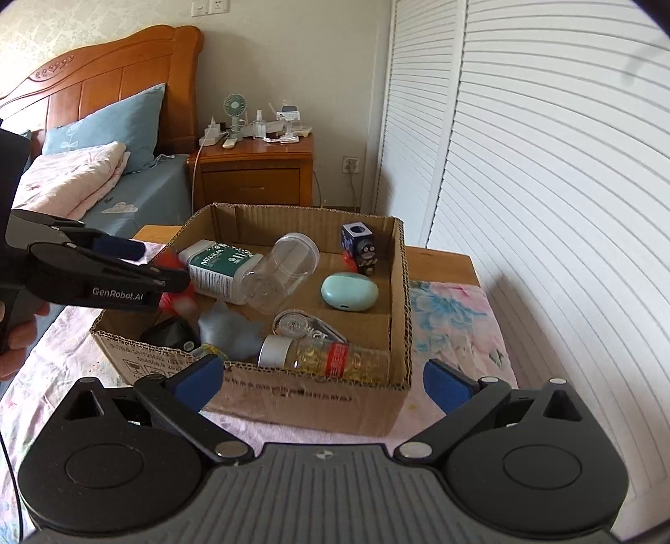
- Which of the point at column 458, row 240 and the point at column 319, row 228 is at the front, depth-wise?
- the point at column 319, row 228
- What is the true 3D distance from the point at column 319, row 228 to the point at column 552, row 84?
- ~40.9 cm
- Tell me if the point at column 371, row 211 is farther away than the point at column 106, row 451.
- yes
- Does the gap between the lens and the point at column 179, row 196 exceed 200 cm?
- no
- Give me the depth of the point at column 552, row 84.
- ~28.0 cm
